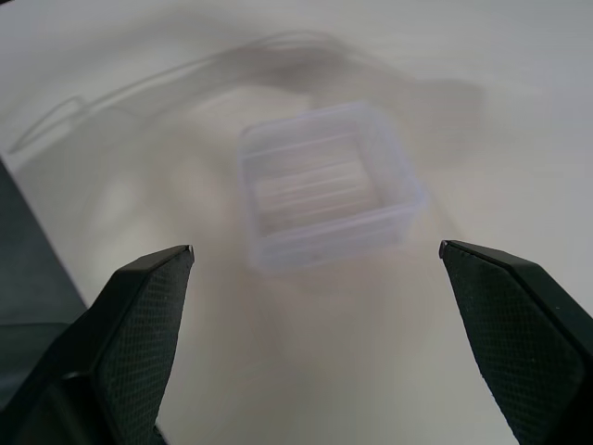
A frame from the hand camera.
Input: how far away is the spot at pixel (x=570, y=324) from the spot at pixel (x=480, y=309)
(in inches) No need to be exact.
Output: 1 inch
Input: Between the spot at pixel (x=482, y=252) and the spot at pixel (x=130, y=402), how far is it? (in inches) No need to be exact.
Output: 3 inches
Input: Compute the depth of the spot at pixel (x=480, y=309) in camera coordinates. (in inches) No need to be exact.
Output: 3 inches
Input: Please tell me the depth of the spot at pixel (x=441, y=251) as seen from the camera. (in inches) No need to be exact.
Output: 4 inches
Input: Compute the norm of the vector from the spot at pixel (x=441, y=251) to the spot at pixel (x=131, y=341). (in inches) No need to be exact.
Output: 3 inches
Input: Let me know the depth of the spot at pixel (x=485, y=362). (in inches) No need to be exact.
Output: 3 inches
